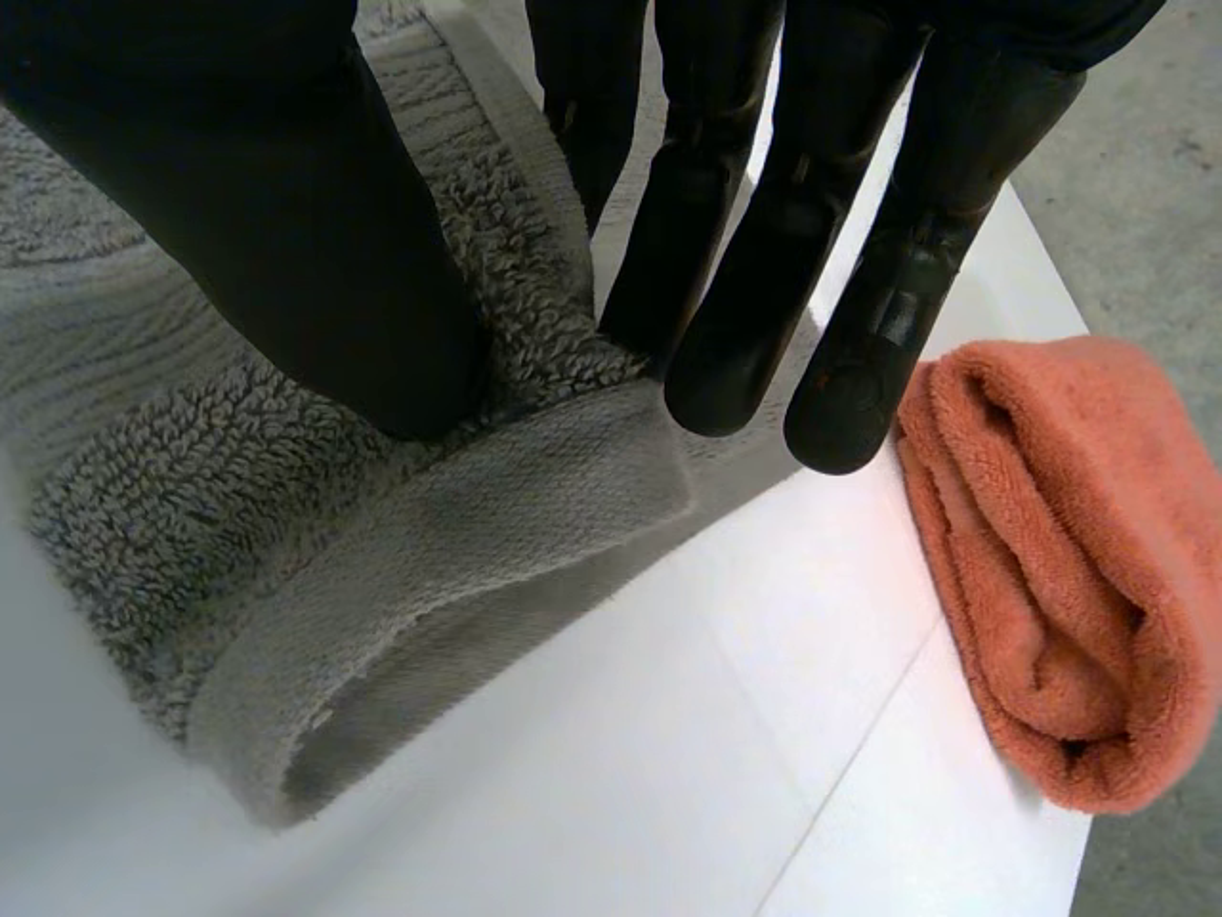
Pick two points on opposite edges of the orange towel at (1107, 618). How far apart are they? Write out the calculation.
Actual size: about 17.3 cm
Endpoints: (1018, 343), (1163, 790)
Apparent size = sqrt((1163 - 1018)^2 + (790 - 343)^2) = 470 px
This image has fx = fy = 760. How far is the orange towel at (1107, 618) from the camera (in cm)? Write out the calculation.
Depth = focal length * actual size / apparent size = 760 * 17.3 / 470 = 28.0 cm
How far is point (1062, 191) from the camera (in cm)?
58.6
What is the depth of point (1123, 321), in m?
0.59
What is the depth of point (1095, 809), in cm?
28.1
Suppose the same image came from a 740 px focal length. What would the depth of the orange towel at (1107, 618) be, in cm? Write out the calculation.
Depth = focal length * actual size / apparent size = 740 * 17.3 / 470 = 27.2 cm
